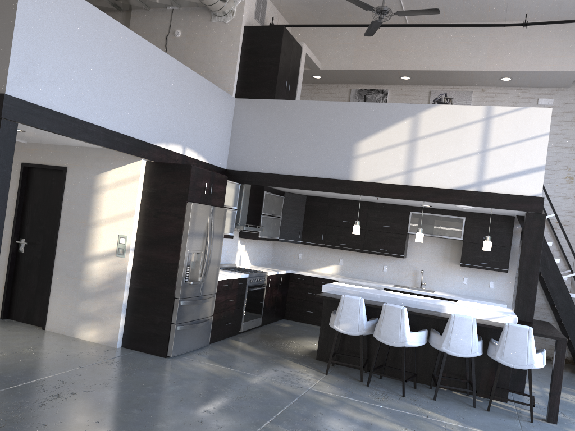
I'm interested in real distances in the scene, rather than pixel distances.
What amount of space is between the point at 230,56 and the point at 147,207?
3139 mm

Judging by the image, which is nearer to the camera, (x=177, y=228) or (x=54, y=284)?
(x=177, y=228)

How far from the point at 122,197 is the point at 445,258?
5533 millimetres

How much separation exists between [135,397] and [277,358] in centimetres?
221

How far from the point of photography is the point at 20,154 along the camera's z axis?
21.0 ft

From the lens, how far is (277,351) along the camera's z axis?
257 inches

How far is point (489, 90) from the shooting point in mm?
8909

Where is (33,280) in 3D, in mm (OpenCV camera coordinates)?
(-3211, 729, 6292)

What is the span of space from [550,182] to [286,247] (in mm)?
4802

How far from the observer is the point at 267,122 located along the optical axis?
292 inches

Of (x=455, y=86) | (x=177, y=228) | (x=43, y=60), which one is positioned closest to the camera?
(x=43, y=60)

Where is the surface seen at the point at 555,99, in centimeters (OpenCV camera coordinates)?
(458, -212, 853)

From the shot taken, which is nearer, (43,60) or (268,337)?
(43,60)

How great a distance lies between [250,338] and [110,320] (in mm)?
2070

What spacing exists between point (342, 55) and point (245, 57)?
87.1 inches

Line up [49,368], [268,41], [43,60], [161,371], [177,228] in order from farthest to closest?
[268,41] → [177,228] → [161,371] → [49,368] → [43,60]

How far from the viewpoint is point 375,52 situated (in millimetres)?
8834

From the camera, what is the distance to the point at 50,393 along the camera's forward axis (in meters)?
4.13

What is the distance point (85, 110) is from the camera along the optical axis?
4.84m

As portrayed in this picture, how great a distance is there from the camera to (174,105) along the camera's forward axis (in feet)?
20.3

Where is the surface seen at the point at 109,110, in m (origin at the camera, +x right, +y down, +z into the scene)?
(-1.84, -1.16, 5.15)

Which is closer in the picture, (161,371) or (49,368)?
(49,368)

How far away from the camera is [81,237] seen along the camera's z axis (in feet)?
19.6
